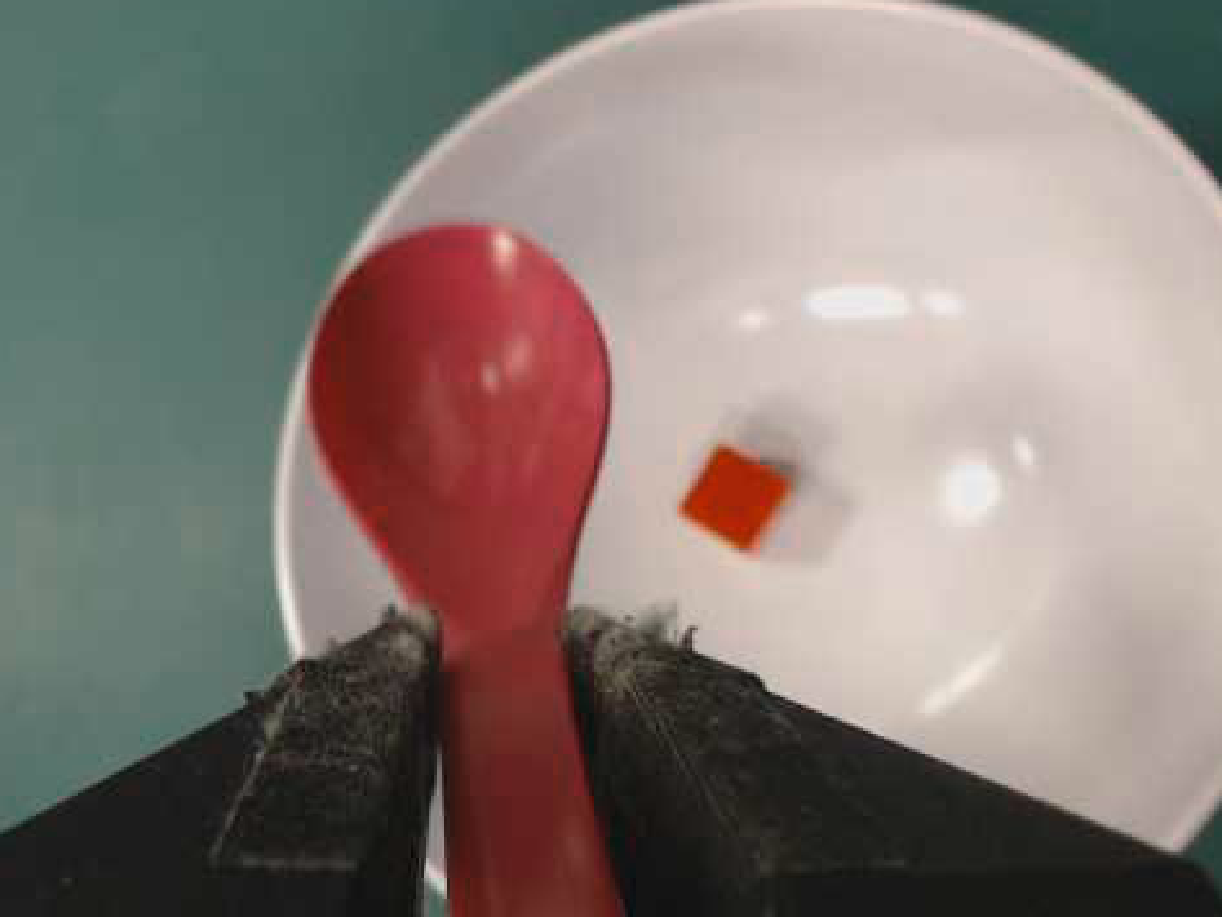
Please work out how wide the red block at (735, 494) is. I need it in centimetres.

A grasp on the red block at (735, 494) requires a jaw opening of about 1.4 centimetres.

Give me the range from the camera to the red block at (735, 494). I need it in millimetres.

The z-distance from the camera to the red block at (735, 494) is 273 millimetres.

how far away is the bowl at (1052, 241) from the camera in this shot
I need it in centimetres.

From the lens, the bowl at (1052, 241) is about 25.6 centimetres away.

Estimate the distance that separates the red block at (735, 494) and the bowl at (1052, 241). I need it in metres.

Straight-line distance, the red block at (735, 494) to the bowl at (1052, 241): 0.061 metres.

